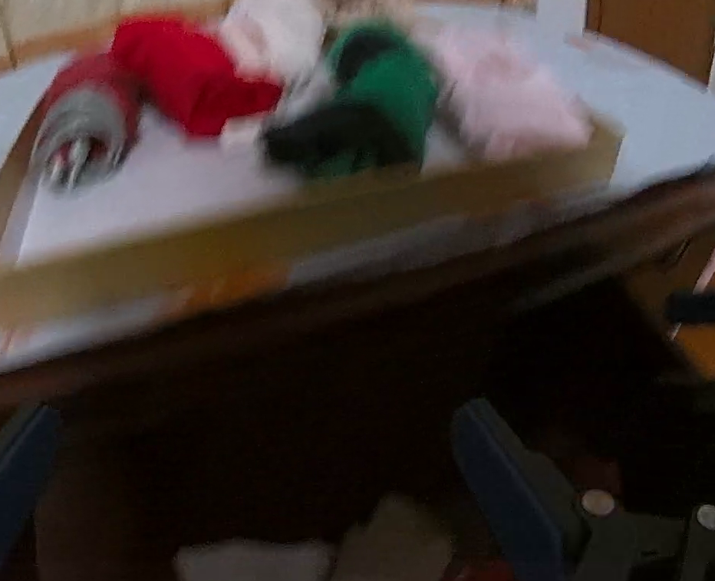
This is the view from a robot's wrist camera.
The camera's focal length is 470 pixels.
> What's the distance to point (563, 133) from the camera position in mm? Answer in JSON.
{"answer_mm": 217}
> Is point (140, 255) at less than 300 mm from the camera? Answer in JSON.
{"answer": true}
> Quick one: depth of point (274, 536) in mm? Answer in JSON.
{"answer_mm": 228}
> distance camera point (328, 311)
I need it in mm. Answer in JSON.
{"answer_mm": 168}
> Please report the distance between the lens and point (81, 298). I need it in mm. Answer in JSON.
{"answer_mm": 138}
